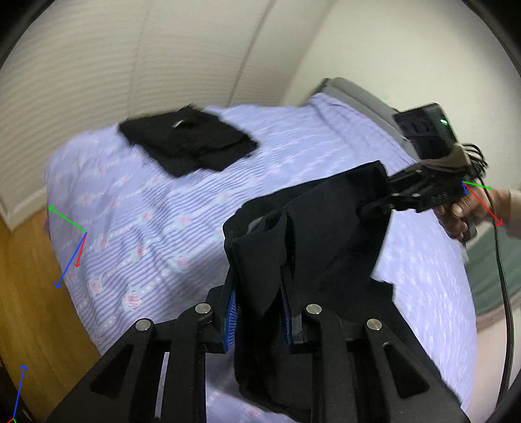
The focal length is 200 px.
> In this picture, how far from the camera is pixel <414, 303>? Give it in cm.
About 34.4 centimetres.
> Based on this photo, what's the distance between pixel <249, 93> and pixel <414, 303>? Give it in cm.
About 190.1 centimetres.
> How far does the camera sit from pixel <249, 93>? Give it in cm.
About 157.1 centimetres.
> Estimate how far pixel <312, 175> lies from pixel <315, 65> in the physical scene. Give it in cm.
About 209.0 centimetres.
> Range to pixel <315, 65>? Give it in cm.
About 169.6 centimetres.
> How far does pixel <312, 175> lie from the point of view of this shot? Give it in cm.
About 51.2 centimetres.
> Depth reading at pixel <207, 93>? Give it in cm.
About 122.6 centimetres.
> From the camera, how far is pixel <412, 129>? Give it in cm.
About 15.7 centimetres.
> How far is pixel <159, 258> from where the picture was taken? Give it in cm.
About 23.6 centimetres.
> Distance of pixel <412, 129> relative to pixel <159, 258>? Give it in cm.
About 34.6 centimetres.
